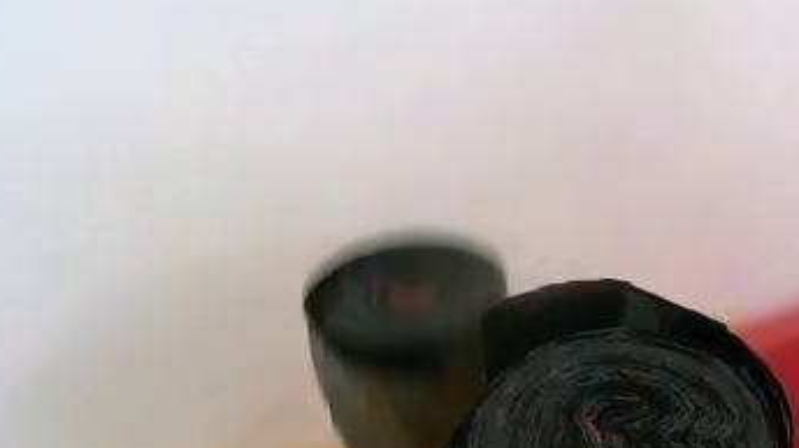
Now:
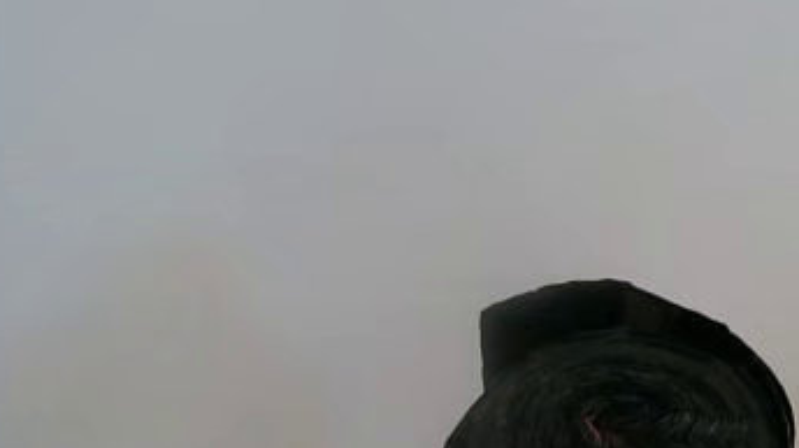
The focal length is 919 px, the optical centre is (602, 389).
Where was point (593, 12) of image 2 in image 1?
out of view
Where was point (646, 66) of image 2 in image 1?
out of view
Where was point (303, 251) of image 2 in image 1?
out of view
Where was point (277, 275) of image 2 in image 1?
out of view
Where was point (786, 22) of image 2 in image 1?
out of view
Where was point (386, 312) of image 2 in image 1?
out of view
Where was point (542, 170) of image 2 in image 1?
out of view
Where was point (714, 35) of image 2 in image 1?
out of view
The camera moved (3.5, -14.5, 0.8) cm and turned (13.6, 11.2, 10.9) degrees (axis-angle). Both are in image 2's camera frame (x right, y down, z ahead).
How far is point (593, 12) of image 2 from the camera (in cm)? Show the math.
Same point in image 1: out of view, so can't triangulate
Depth by eye ≈ 32.1 cm
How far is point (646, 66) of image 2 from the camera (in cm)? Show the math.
Same point in image 1: out of view, so can't triangulate
Depth by eye ≈ 34.1 cm
